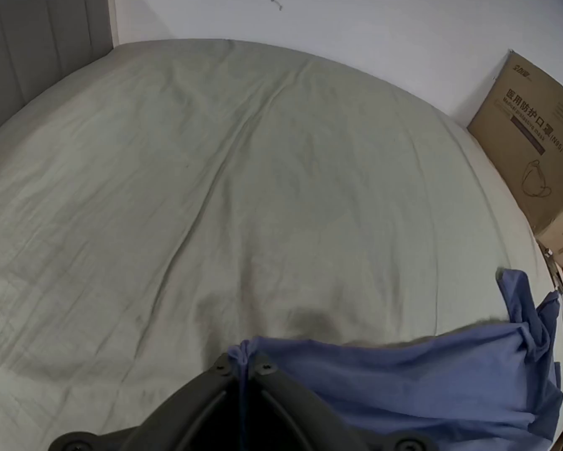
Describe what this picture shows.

A dark gripper pinches a piece of blue fabric over a wrinkled beige-grey sheet, with a cardboard box standing at the right by a pale wall.

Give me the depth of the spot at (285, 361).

147 millimeters

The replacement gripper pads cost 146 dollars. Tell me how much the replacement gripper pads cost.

146 dollars

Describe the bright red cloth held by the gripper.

The cloth held by the gripper is blue, not red.

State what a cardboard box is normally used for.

Packing and storing things

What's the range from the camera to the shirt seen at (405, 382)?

155 millimeters

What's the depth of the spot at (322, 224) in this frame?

225 millimeters

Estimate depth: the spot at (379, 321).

181 millimeters

